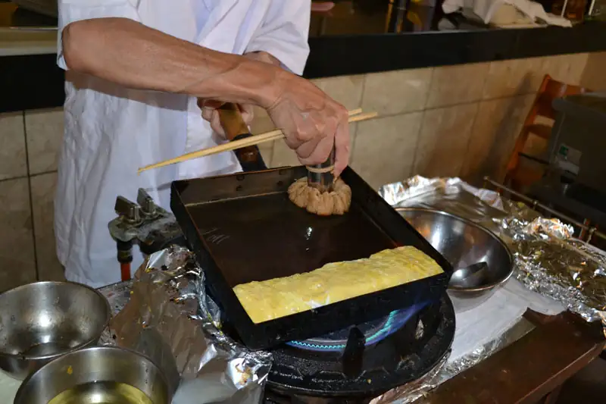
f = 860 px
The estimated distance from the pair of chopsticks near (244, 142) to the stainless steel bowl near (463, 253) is 376 mm.
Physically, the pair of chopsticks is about 292 mm in length.
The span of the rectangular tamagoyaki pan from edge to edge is 216 mm.
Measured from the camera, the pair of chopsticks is 1034 mm away.
